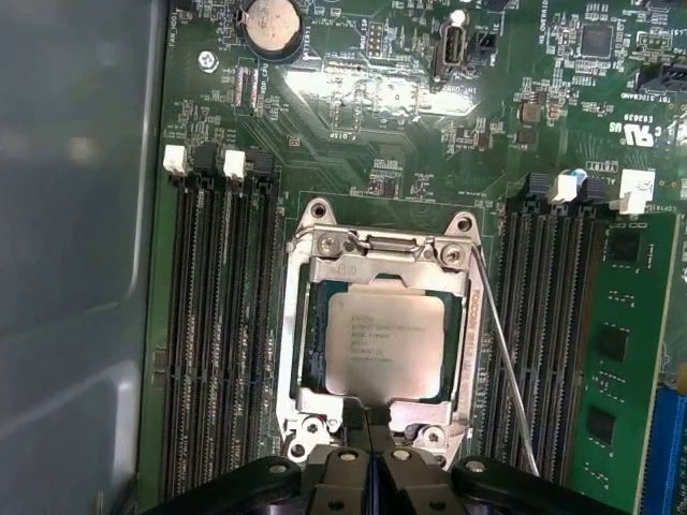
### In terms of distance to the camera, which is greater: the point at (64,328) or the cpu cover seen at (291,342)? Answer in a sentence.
Comparing how far the point at (64,328) and the cpu cover seen at (291,342) are from the camera, the farther is the cpu cover seen at (291,342).

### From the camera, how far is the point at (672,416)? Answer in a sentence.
From the look of it, the point at (672,416) is 15.9 centimeters from the camera.

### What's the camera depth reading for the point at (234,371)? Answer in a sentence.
The range from the camera to the point at (234,371) is 16.3 centimeters.

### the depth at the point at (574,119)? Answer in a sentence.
Relative to the camera, the point at (574,119) sits at a depth of 16.2 centimeters.

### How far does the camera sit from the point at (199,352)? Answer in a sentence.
The distance between the lens and the point at (199,352) is 16.2 centimeters.

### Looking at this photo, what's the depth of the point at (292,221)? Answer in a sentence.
In this image, the depth of the point at (292,221) is roughly 16.2 centimeters.

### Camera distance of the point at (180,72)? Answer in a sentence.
The distance between the camera and the point at (180,72) comes out to 15.9 centimeters.

